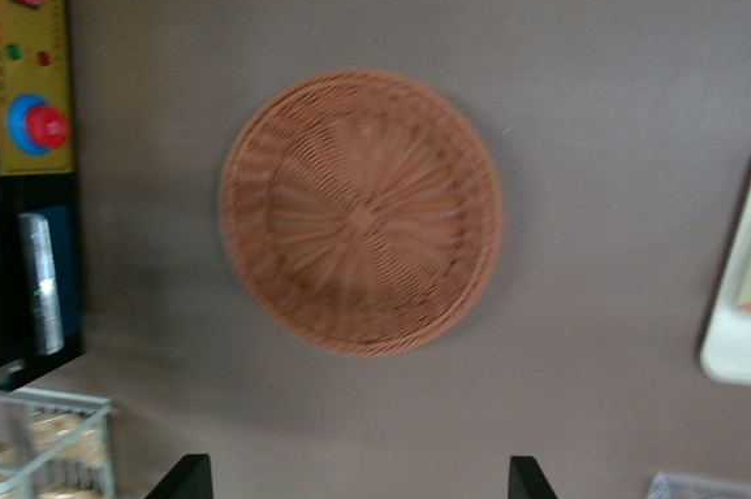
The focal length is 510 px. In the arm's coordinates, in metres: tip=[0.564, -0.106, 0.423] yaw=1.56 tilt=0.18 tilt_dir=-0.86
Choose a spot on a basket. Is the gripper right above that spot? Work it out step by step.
Basket: pixel (362, 211)
Spot straight below the gripper: (438, 245)
Error right in the picture ≈ -0.082 m
Error up in the picture ≈ 0.037 m
Picture right, in the arm's axes = (cos(yaw), sin(yaw)) = (cos(1.56), sin(1.56)) = (0.011, 1.000)
Picture up, in the arm's axes = (-sin(yaw), cos(yaw)) = (-1.000, 0.011)
Move = error right × picture right + error up × picture up = -0.082 × (0.011, 1.000) + 0.037 × (-1.000, 0.011) = (-0.038, -0.082) m
New position = tip + move = (0.564, -0.106) + (-0.038, -0.082) = (0.526, -0.188) m
Length of the move = √((-0.038)² + (-0.082)²) = 0.090 m
Lined up (within 0.02 m)? 0.090 ≥ 0.02, so no
